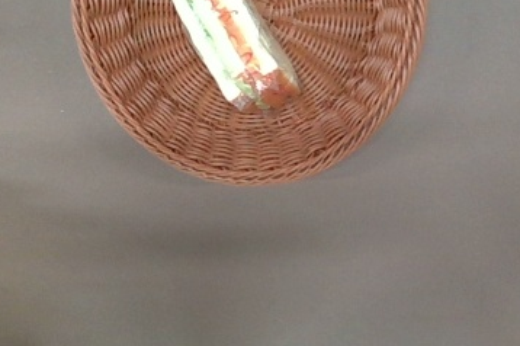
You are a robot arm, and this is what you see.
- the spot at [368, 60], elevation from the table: 2.0 centimeters
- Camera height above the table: 55.0 centimeters
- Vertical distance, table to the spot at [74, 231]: 0.0 centimeters
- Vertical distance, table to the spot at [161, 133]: 4.4 centimeters
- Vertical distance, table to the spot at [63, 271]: 0.0 centimeters
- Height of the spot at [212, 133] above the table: 1.9 centimeters
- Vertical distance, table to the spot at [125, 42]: 2.2 centimeters
